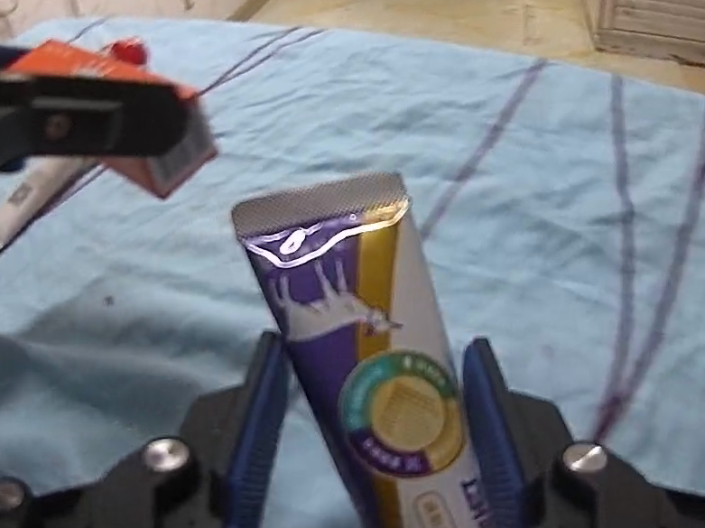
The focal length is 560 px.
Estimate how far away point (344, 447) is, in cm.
10.0
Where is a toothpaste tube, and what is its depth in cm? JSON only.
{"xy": [336, 253], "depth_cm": 10.5}
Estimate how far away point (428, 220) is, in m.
0.208
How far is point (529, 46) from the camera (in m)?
1.891
